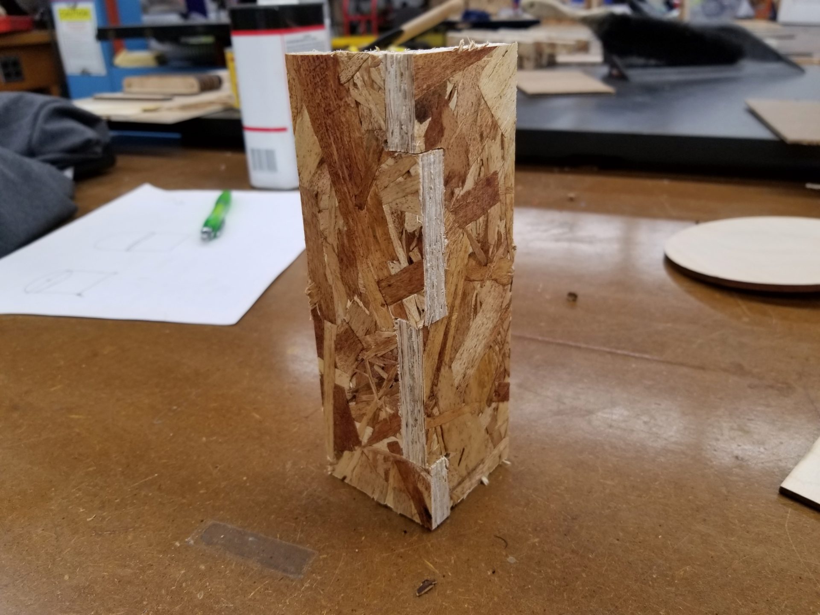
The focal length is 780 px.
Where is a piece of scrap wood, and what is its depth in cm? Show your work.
Location: (560, 83)
Edges: (517, 80), (614, 90)
Apparent size = sqrt((614 - 517)^2 + (90 - 80)^2) = 98 px
Physical size: about 13.4 cm
Depth = focal length * physical size / apparent size = 780 * 13.4 / 98 = 106.7 cm
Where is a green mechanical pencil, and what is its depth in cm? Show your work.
Location: (216, 217)
Edges: (206, 240), (229, 190)
Apparent size = sqrt((229 - 206)^2 + (240 - 190)^2) = 55 px
Physical size: about 5.0 cm
Depth = focal length * physical size / apparent size = 780 * 5.0 / 55 = 70.9 cm
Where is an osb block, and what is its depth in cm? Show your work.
Location: (411, 265)
Edges: (401, 55), (424, 524)
Apparent size = sqrt((424 - 401)^2 + (524 - 55)^2) = 470 px
Physical size: about 22.4 cm
Depth = focal length * physical size / apparent size = 780 * 22.4 / 470 = 37.2 cm
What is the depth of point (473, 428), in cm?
40.8
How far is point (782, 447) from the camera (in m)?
0.428
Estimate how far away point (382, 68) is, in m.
0.330
